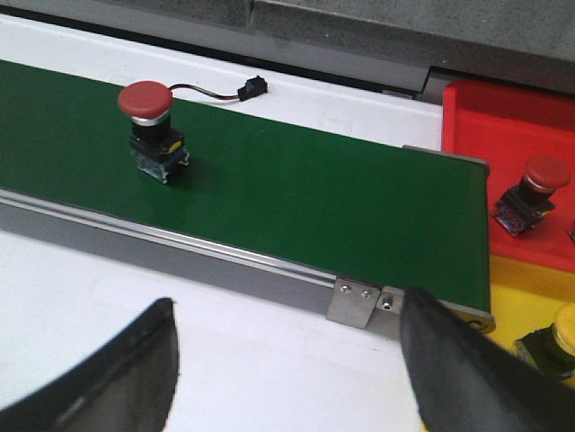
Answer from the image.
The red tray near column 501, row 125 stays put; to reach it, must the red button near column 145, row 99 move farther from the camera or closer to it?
farther

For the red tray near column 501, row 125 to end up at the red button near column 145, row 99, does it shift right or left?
left

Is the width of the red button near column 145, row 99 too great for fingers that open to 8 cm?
no

